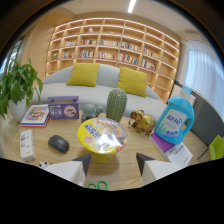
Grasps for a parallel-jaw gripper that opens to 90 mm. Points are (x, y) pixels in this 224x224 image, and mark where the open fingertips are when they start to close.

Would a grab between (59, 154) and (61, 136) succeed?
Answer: Yes

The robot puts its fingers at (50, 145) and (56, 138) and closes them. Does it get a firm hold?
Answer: No

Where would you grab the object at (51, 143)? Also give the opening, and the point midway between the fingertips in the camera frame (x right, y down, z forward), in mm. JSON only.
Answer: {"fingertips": [[53, 151], [63, 137]], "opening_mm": 79, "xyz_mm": [-199, 120, 267]}

